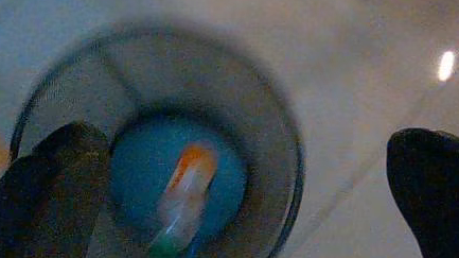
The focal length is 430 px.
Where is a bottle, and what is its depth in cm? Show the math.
Location: (186, 194)
Edge pixels: (160, 200), (202, 212)
Span in the image = sqrt((202 - 160)^2 + (212 - 200)^2) = 44 px
True span: about 5.7 cm
Distance from the camera = focal length * true span / span in the image = 430 * 5.7 / 44 = 55.7 cm
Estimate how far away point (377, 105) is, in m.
0.65
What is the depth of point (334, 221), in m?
0.59
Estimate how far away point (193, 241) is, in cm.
54.4
